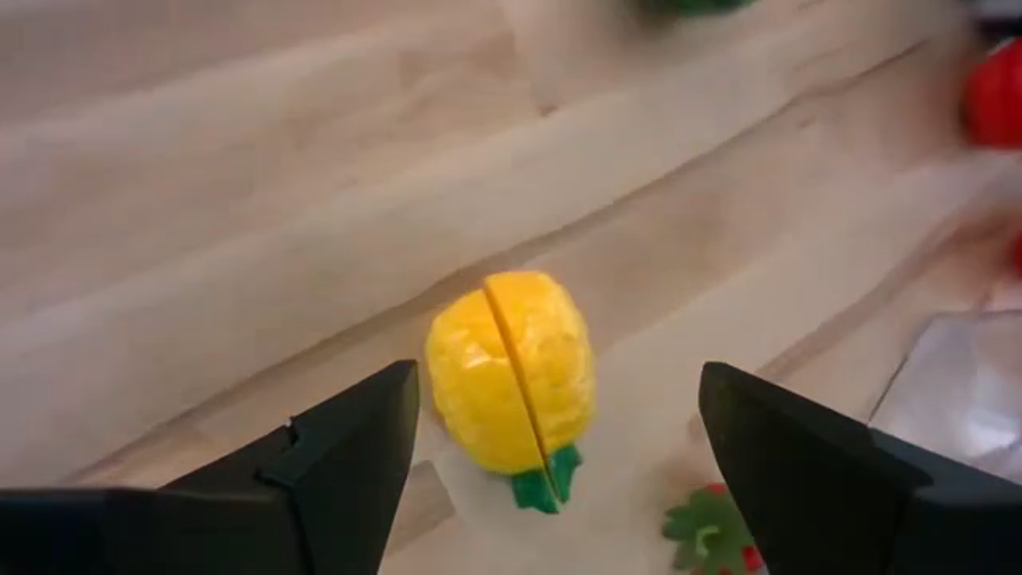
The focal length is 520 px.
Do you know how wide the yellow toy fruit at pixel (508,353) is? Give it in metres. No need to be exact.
0.04

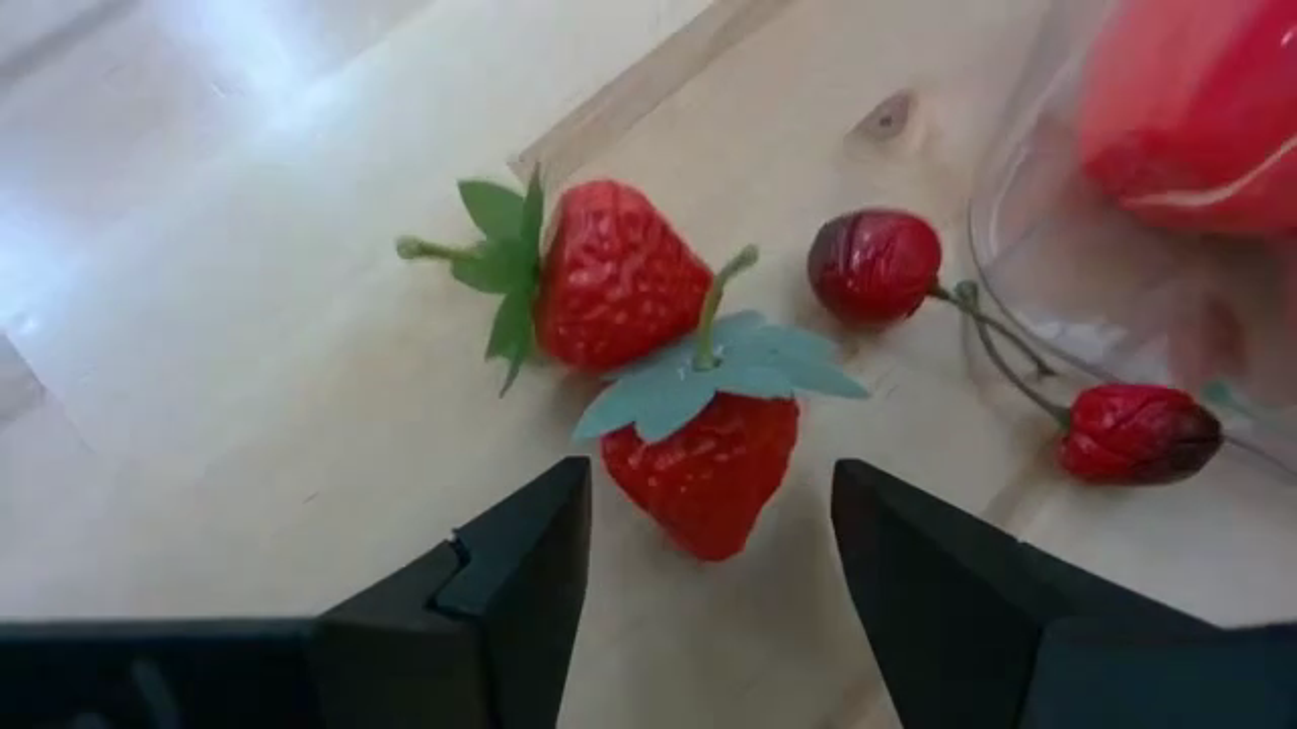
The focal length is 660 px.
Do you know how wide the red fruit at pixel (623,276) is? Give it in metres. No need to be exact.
0.03

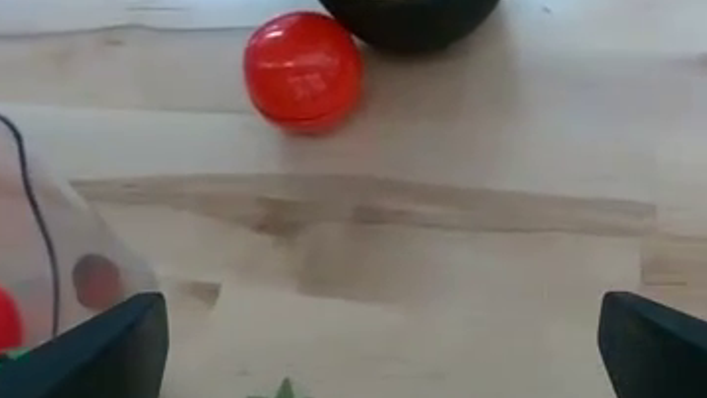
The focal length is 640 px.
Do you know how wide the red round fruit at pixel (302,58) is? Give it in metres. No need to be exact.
0.05

